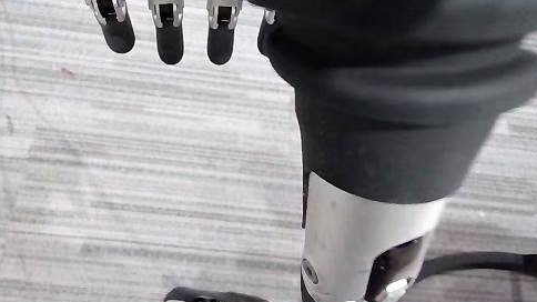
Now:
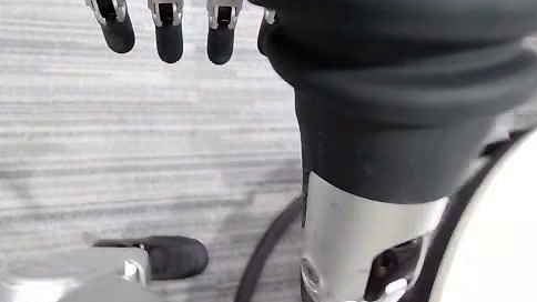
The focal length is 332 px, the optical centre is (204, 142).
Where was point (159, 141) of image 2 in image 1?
[246, 191]
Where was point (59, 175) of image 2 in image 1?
[147, 213]
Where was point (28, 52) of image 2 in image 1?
[135, 91]
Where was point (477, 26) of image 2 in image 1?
on the gripper
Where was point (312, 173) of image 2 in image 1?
on the gripper
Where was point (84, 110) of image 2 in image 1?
[178, 151]
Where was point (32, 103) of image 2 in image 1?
[133, 140]
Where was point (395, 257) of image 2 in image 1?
on the gripper
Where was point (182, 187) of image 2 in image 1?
[266, 243]
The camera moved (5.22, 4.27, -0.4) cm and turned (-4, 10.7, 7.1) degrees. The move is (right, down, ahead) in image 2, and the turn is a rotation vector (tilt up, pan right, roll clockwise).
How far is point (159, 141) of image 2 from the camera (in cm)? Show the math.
Match in image 1: (246, 191)
Lens distortion: small
Corrected for the turn = (246, 191) rotated by (4, -10.7, -7.1) degrees = (188, 166)
Disparity in x = 188 − 159 = 29 px
Pixels from centre = 188 − 204 = -16 px
Depth = (focal length × move right − pixels from centre × move ahead) / disparity = (332 × 5.22 − (-16) × (-0.4)) / 29 = (1733.04 − 6.4) / 29 = 1726.64 / 29 = 59.5 cm
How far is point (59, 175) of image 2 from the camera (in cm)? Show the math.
Match in image 1: (147, 213)
Lens distortion: small
Corrected for the turn = (147, 213) rotated by (4, -10.7, -7.1) degrees = (90, 203)
Disparity in x = 90 − 59 = 31 px
Pixels from centre = 90 − 204 = -114 px
Depth = (focal length × move right − pixels from centre × move ahead) / disparity = (332 × 5.22 − (-114) × (-0.4)) / 31 = (1733.04 − 45.6) / 31 = 1687.44 / 31 = 54.4 cm
